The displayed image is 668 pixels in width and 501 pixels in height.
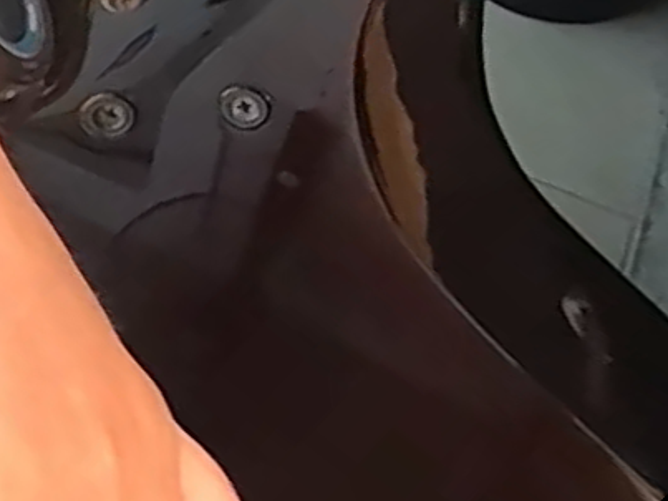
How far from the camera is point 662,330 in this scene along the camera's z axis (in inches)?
12.18

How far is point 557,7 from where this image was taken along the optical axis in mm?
1284

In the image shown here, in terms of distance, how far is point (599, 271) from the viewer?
1.032ft

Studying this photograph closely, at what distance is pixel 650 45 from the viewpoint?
1235 millimetres

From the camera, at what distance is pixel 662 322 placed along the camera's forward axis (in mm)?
308
